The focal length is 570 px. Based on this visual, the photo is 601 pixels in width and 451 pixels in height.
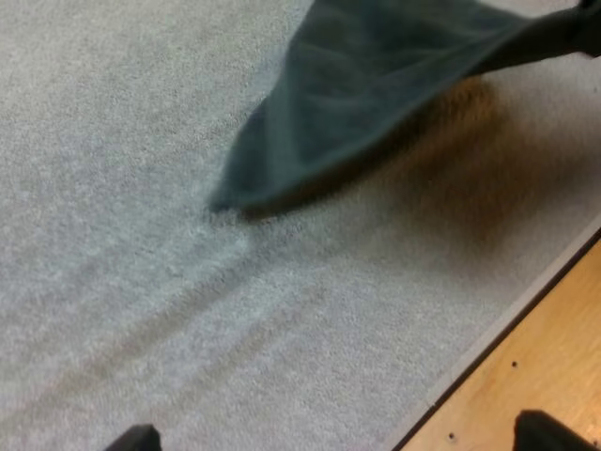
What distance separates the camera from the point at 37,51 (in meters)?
0.428

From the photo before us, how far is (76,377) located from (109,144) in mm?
162

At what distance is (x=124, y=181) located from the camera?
0.390 meters

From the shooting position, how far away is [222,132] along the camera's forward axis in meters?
0.420

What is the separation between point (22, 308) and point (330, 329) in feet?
0.608

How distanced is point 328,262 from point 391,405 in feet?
0.326

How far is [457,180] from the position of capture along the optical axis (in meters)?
0.431

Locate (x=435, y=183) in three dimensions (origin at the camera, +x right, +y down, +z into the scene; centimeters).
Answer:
(9.2, -3.9, 42.7)

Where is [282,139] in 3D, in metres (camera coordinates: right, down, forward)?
(-0.022, -0.071, 0.419)

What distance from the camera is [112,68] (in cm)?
43.2

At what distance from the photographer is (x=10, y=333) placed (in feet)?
1.098

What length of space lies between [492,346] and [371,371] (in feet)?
0.274

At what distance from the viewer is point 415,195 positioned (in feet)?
1.378

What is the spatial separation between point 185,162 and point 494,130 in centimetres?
24.3

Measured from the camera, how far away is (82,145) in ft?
1.307

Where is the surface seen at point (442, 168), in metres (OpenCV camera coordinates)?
(0.099, -0.051, 0.434)

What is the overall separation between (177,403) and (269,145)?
7.44 inches

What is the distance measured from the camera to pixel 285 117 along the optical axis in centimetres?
42.7
